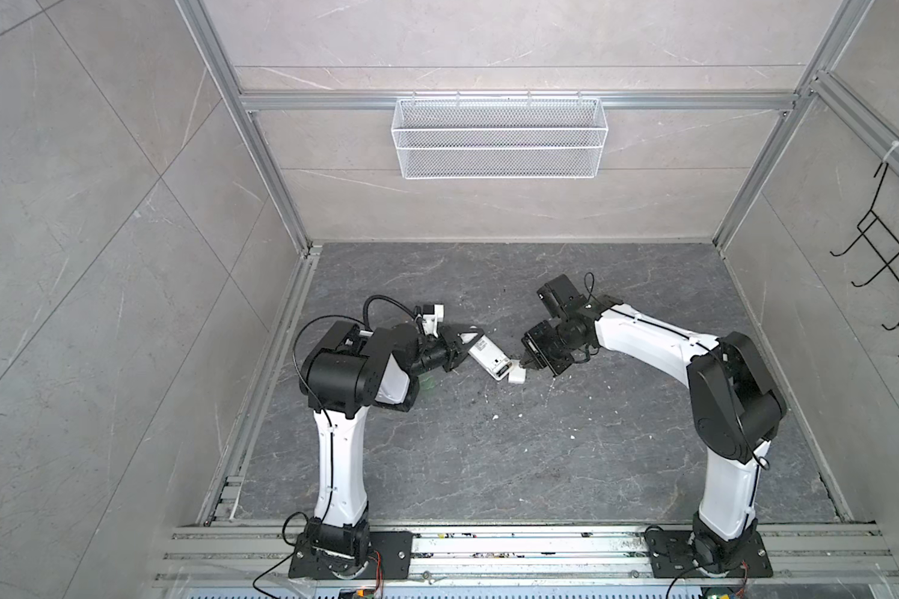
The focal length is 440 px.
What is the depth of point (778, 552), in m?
0.765
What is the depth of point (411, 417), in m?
0.912
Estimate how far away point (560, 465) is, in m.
0.853
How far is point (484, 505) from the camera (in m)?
0.806
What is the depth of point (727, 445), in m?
0.515
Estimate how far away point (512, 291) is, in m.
1.122
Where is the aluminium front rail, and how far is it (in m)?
(808, 553), 0.766 m
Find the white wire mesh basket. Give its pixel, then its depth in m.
(427, 145), 0.955 m
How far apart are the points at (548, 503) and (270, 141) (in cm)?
98.6
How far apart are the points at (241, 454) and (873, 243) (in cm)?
126.3
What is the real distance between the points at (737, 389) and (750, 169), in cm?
76.1
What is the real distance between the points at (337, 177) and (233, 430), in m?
0.626
